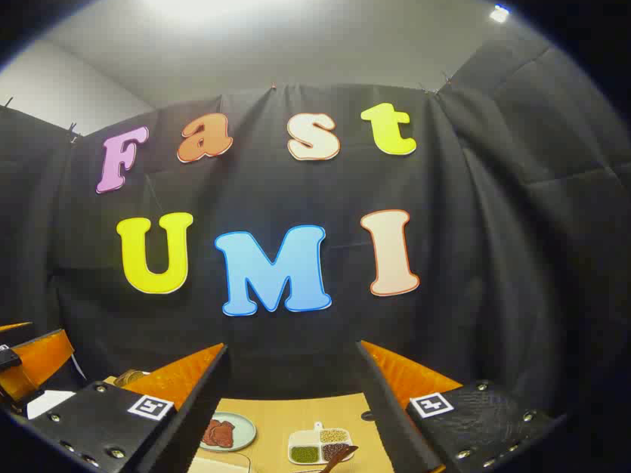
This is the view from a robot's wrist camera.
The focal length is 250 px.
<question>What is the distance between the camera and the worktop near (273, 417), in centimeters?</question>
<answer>51.1</answer>
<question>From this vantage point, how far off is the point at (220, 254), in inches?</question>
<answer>28.7</answer>
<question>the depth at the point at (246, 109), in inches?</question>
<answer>31.9</answer>
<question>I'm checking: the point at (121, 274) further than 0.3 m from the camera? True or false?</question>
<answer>True</answer>
